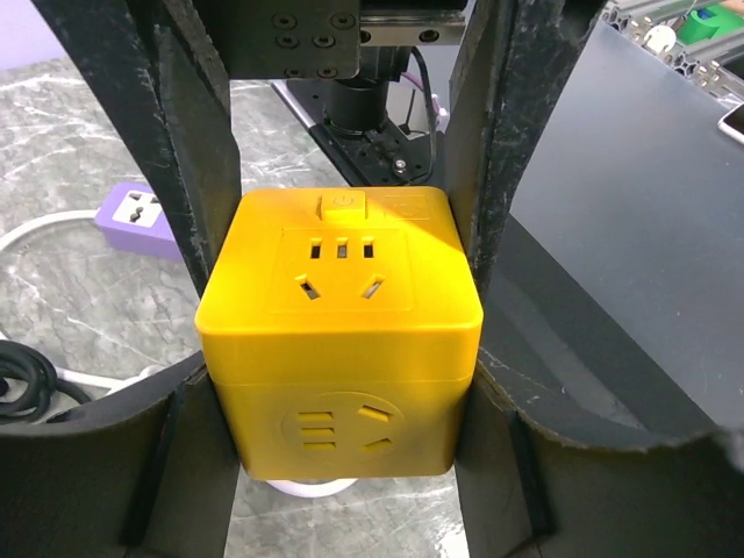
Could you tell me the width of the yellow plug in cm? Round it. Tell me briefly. 6 cm wide.
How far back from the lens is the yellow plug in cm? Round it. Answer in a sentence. It's 9 cm away.
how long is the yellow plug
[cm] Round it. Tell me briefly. Looks like 8 cm.
